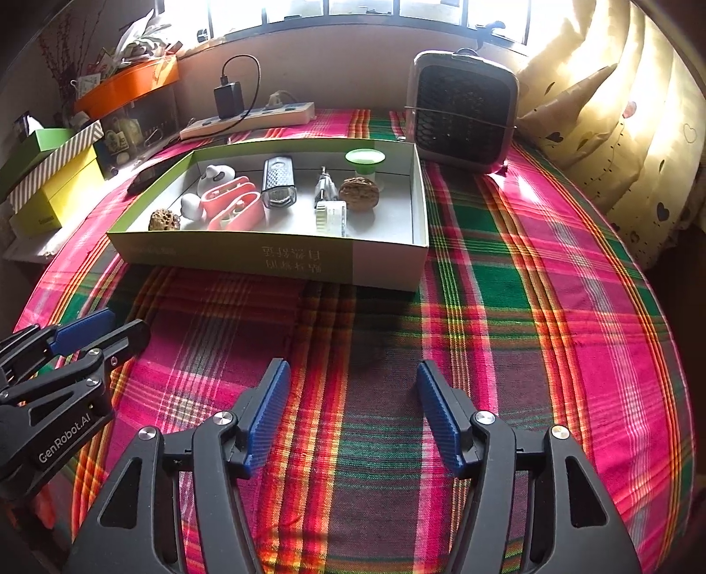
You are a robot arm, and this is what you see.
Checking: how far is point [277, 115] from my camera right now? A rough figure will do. 35 cm
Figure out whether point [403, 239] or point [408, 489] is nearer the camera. point [408, 489]
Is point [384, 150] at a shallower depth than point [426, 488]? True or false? false
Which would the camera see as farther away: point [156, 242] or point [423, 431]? point [156, 242]
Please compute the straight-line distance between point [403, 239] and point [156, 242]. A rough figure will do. 17 cm
